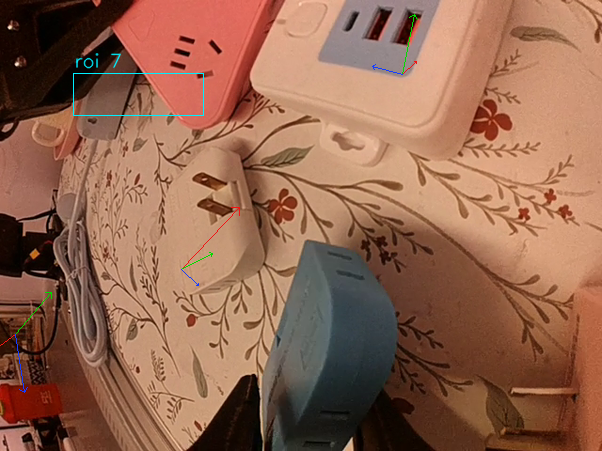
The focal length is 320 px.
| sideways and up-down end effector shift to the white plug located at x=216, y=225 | left: 3.9 centimeters; up: 2.8 centimeters |
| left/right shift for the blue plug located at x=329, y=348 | right: 0.4 centimeters |
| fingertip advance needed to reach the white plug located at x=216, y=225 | 6.3 centimeters |
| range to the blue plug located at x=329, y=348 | 6.1 centimeters |
